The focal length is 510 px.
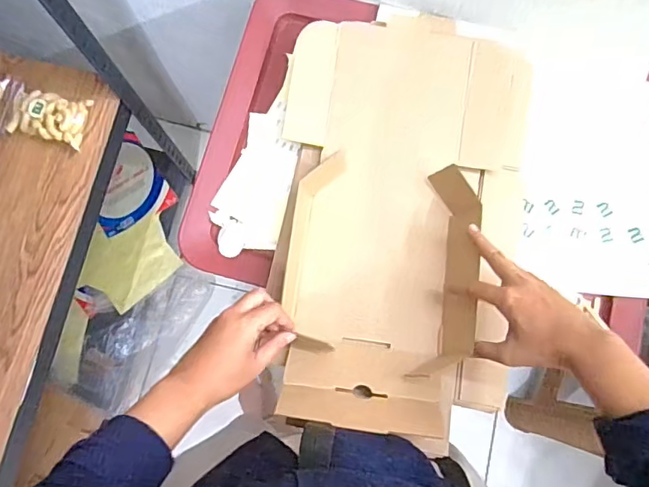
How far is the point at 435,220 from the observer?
57.8 cm

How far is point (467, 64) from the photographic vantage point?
0.590 meters

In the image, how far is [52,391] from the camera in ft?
3.559

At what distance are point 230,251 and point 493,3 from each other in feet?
1.341

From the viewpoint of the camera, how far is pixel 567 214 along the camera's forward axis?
23.57 inches

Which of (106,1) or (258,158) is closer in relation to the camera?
(258,158)

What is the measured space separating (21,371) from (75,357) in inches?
15.60

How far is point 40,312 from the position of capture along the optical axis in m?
0.747

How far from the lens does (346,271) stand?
56.7cm

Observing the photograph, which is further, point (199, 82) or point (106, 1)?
point (199, 82)

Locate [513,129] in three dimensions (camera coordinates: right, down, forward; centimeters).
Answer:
(22.0, -13.3, 59.3)

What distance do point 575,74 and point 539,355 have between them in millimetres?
362

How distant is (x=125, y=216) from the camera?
1129 millimetres

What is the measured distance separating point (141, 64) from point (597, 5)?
0.745 metres

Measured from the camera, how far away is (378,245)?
577 millimetres

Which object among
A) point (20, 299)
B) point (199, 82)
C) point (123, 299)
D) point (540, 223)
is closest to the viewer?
point (540, 223)

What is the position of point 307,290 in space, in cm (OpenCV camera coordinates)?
(-1.8, 5.0, 55.5)

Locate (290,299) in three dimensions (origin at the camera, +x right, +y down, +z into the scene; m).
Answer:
(-0.036, 0.059, 0.548)

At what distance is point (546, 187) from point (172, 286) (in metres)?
0.842

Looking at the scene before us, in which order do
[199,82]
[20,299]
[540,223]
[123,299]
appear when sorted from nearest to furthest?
[540,223]
[20,299]
[199,82]
[123,299]

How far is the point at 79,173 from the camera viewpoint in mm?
779

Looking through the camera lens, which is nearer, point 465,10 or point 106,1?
point 465,10

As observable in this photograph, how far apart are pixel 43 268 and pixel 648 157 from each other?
0.822 meters
